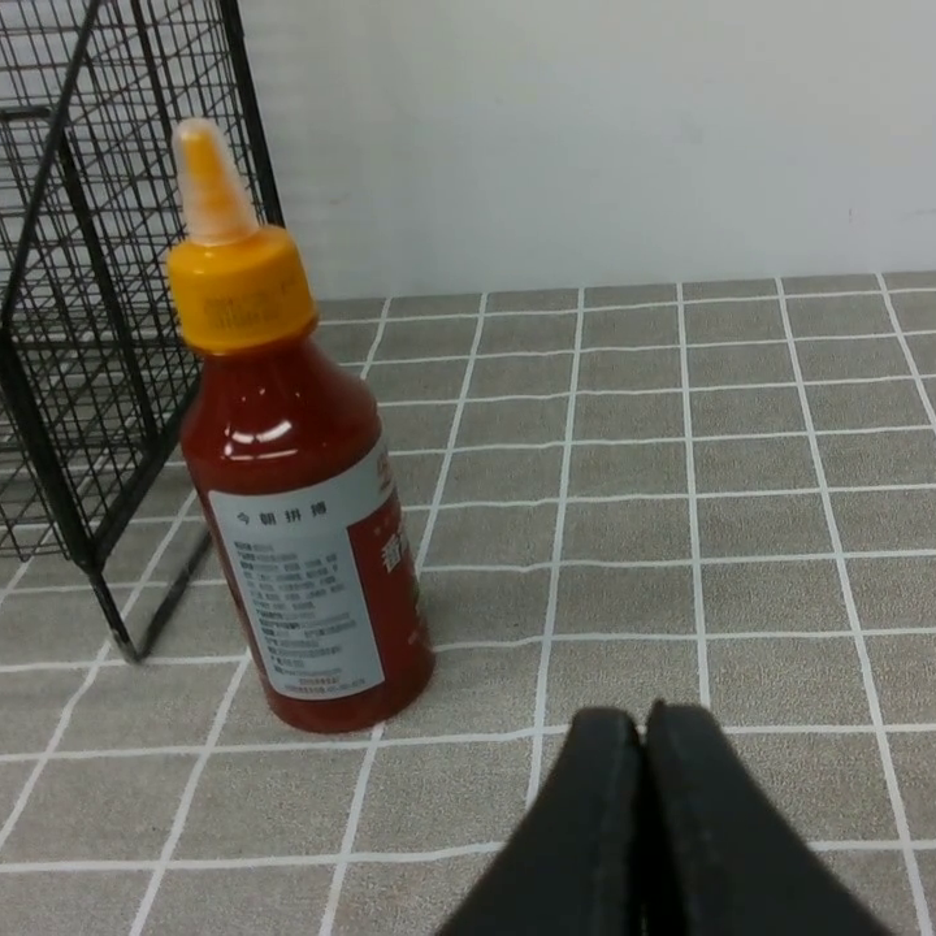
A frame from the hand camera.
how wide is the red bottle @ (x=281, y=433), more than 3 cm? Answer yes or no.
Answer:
yes
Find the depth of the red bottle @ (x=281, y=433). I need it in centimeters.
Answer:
30.3
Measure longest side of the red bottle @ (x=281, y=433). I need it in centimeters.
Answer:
17.4
